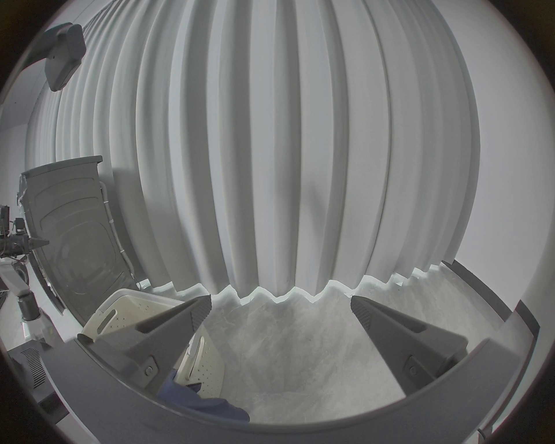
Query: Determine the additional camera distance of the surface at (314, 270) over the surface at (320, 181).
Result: My estimate is 0.143 m.
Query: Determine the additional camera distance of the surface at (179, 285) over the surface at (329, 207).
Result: My estimate is 0.165 m.
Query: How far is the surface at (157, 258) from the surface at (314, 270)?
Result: Straight line: 0.904 m.
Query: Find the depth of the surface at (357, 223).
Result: Roughly 0.666 m.
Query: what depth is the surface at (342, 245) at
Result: Looks like 0.739 m.
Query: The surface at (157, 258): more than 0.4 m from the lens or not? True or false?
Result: True
